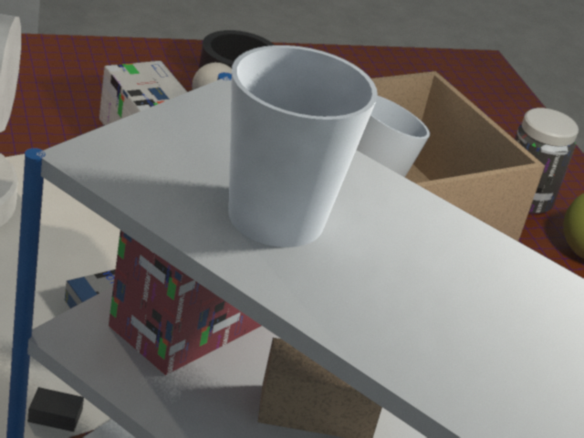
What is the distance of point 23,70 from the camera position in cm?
146.1

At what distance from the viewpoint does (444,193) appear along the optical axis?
1198 mm

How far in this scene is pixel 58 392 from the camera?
1.01 meters

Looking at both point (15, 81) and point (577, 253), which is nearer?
point (15, 81)

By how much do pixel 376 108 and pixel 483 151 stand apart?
0.13m

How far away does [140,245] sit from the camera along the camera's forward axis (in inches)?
31.66

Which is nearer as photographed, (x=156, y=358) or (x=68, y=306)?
(x=156, y=358)

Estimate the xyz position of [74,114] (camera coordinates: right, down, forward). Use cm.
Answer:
(-25.0, -12.0, 140.0)

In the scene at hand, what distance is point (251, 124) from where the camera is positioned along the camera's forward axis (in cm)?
67.6

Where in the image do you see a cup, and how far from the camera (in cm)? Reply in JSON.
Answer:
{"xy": [291, 147], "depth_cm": 67.2}

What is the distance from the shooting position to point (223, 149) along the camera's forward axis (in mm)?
801

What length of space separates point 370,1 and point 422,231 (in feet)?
10.65

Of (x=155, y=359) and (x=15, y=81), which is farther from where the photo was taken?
(x=15, y=81)

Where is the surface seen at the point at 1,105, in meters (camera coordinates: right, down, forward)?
(-0.266, -0.104, 1.114)

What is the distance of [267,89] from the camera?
0.73 meters

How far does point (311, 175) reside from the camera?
27.07 inches

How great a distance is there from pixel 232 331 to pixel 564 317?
0.25m

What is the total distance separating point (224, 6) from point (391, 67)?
2.13 metres
